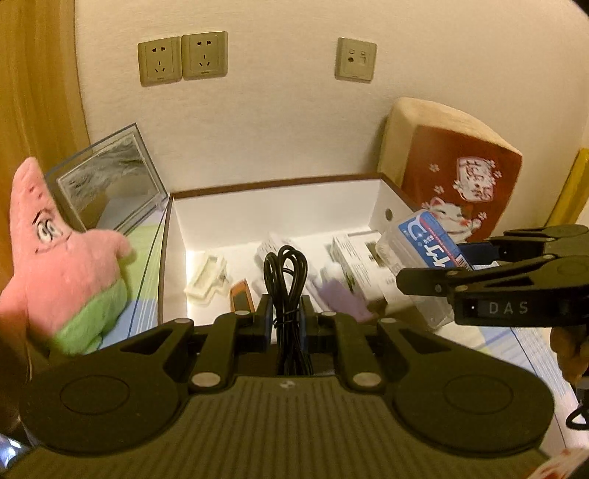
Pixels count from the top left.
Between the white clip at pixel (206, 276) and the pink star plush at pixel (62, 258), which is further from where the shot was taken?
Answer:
My answer is the white clip.
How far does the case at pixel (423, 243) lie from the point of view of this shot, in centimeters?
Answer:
Roughly 17.7cm from the viewpoint.
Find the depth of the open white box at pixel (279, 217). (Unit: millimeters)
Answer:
I'd say 433mm.
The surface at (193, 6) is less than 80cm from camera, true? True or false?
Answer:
true
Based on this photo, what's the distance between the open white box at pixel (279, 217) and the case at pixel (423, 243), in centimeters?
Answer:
That's roughly 27.9cm.
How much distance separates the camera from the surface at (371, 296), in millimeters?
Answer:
The depth is 338mm.
